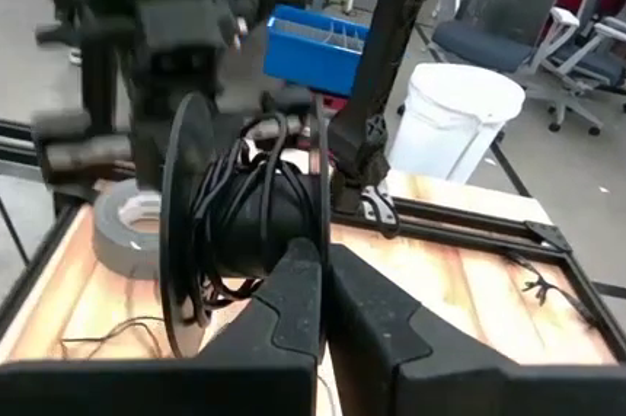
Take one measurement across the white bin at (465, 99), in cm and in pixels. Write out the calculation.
Actual size ≈ 35.5 cm
Edge pixels: (406, 110), (495, 133)
Apparent size = √((495 - 406)² + (133 - 110)²) = 92 px
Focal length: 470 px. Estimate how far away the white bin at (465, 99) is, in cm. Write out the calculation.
Distance from the camera = focal length × actual size / apparent size = 470 × 35.5 / 92 = 181.4 cm
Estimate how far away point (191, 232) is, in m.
0.115
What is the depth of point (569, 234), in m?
2.272
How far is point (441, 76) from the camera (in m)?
1.838
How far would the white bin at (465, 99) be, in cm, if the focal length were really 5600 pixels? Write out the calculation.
Distance from the camera = focal length × actual size / apparent size = 5600 × 35.5 / 92 = 2160.9 cm
